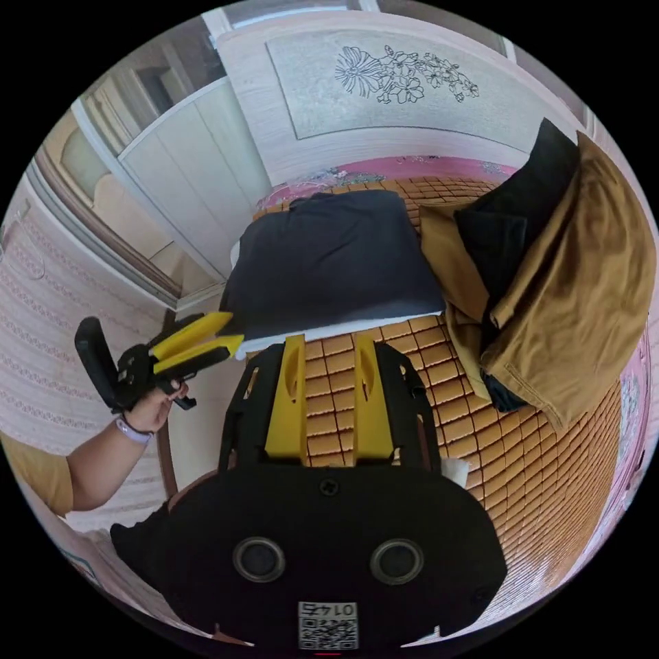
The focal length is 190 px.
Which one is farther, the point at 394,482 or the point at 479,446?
the point at 479,446

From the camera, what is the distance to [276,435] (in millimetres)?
63

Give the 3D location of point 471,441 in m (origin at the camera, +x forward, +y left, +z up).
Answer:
(0.181, -0.176, -0.131)

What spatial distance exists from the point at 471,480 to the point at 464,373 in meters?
0.14

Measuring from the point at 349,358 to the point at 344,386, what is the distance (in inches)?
1.44

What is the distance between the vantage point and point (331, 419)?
0.745 ft

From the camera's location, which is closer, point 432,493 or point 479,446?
point 432,493

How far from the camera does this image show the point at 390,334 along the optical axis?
0.25 m

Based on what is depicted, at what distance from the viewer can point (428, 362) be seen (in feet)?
0.74

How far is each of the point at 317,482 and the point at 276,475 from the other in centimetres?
1.2

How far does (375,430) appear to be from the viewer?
64mm

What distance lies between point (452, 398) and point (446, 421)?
30 millimetres

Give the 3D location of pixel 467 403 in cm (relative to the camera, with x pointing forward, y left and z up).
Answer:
(19.9, -17.4, -8.6)

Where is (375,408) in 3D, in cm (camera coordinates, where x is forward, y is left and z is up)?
(7.2, -1.8, -2.8)

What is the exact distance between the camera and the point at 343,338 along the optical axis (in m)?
0.26

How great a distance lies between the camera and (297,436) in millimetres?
63

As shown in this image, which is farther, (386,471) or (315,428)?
(315,428)

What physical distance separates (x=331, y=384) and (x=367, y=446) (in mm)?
185

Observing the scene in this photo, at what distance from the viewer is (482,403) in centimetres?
19.4

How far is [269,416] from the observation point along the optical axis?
6.9cm

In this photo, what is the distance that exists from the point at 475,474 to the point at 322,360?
0.26 metres
